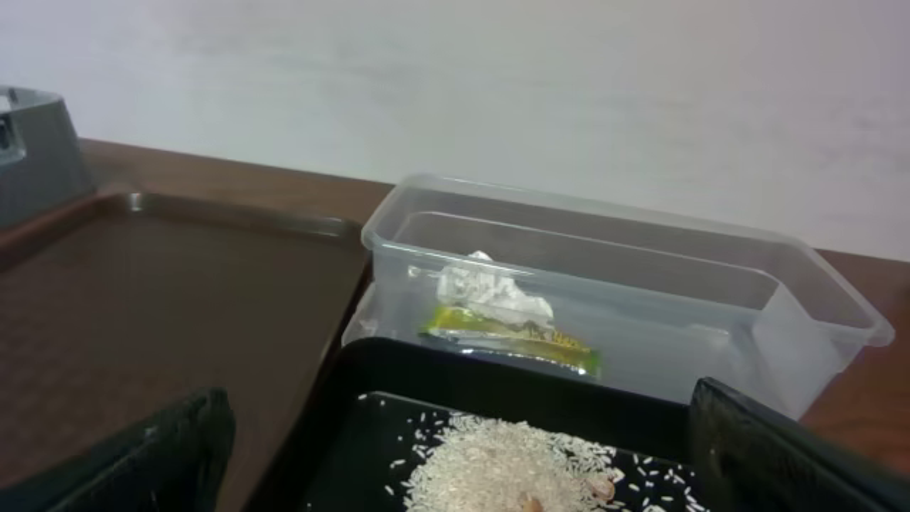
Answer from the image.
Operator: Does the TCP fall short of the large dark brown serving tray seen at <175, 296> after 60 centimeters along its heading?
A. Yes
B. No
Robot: B.
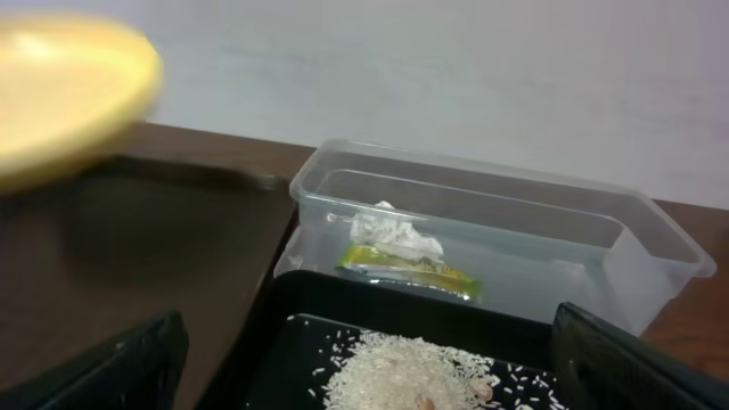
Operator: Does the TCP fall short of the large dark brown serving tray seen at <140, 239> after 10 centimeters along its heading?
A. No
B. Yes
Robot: B.
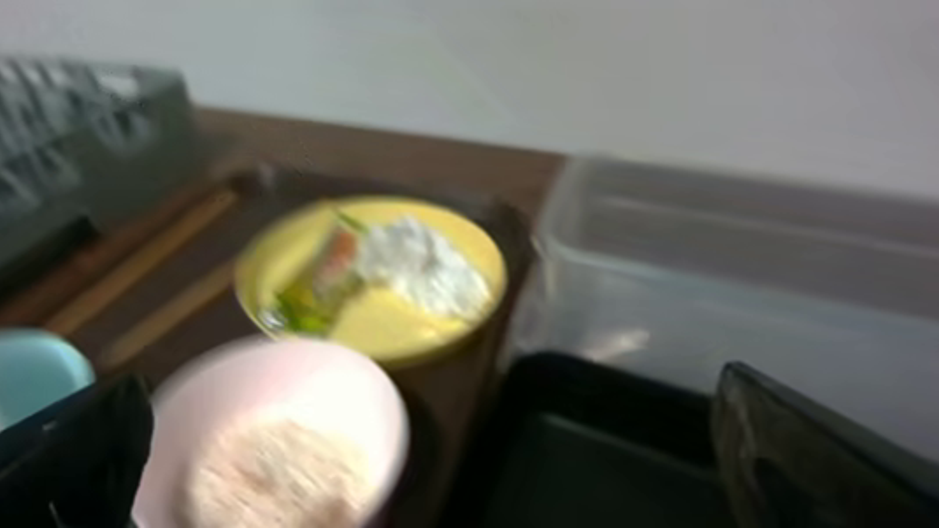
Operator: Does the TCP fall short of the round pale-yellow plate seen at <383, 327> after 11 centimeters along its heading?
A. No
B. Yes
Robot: B.
